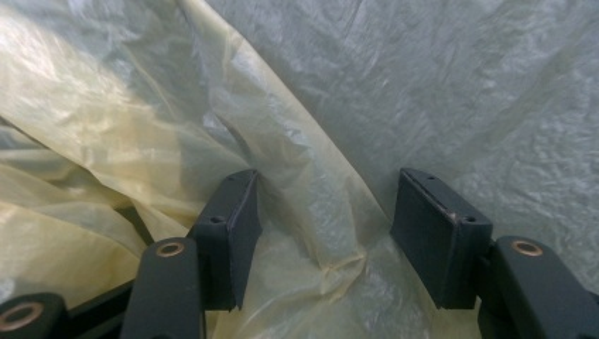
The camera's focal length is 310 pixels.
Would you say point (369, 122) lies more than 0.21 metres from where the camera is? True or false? false
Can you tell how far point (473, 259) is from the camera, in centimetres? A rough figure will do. It's roughly 7 centimetres from the lens.
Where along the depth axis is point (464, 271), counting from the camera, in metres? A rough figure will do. Close to 0.07 metres.
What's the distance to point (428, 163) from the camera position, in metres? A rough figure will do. Roughly 0.10 metres from the viewpoint.
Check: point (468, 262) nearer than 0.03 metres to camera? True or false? false
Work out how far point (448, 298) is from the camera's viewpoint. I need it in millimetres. 74 millimetres from the camera.
